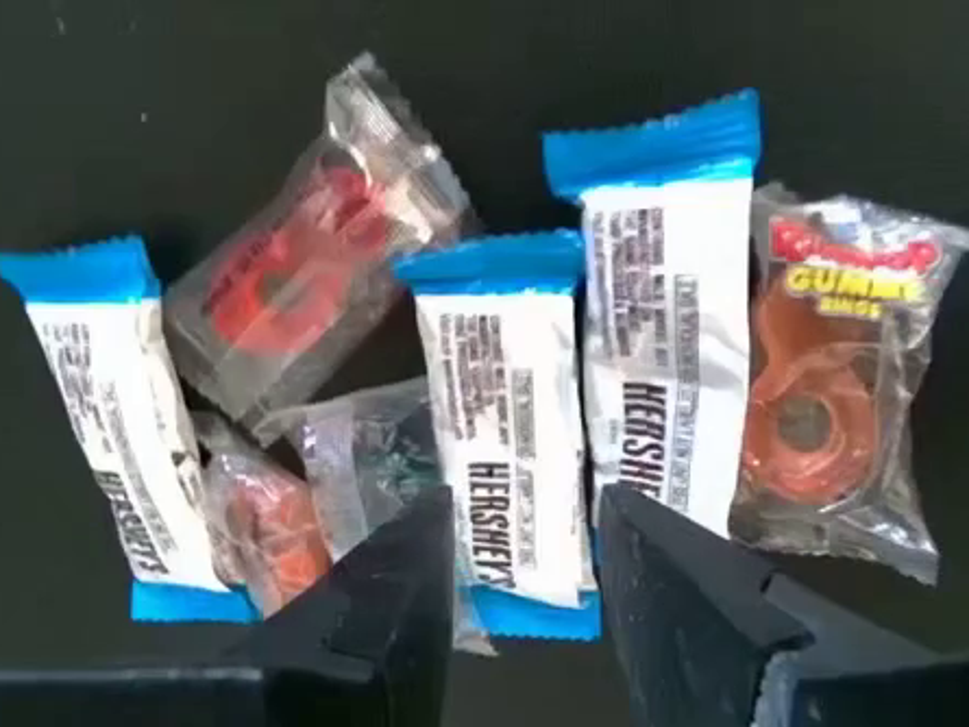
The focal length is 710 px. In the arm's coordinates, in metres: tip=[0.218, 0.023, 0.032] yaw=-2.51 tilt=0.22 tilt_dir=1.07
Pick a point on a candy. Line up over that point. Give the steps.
Candy: at (499, 414)
Where the gripper would land: (550, 449)
Error right in the image ≈ -0.009 m
Error up in the image ≈ 0.006 m
Image right, in the arm's axes = (cos(yaw), sin(yaw)) = (cos(-2.51), sin(-2.51)) = (-0.807, -0.590)
Image up, in the arm's axes = (-sin(yaw), cos(yaw)) = (0.590, -0.807)
Move = error right · image right + error up · image up = -0.009 · (-0.807, -0.590) + 0.006 · (0.590, -0.807) = (0.011, 0.000) m
Goal = tip + move = (0.218, 0.023) + (0.011, 0.000) = (0.229, 0.023) m
Distance to move = √(0.011² + 0.000²) = 0.011 m
Lined up before the move (within 0.02 m)? 0.011 < 0.02, so yes
